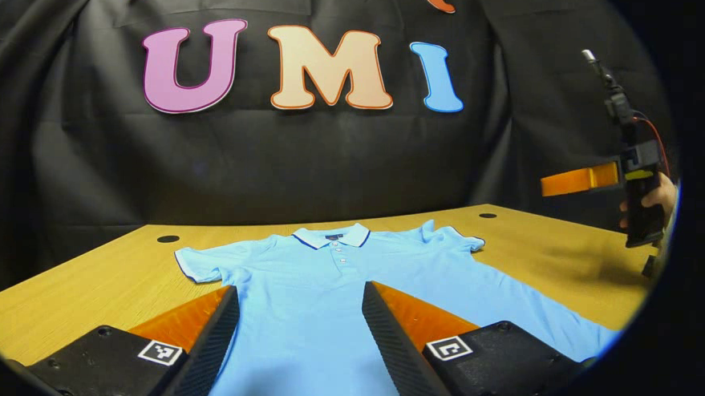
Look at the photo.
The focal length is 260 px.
> Depth check: is the wall at 266,159 in front of the shirt at 339,288 from the camera's point of view? (Y/N)
N
> is the spot at 310,58 closer than 100 cm to the camera
(Y/N)
Y
> Say how far the spot at 283,358 is from the shirt at 339,288. Answer in a sentence.
That's roughly 14.4 cm.
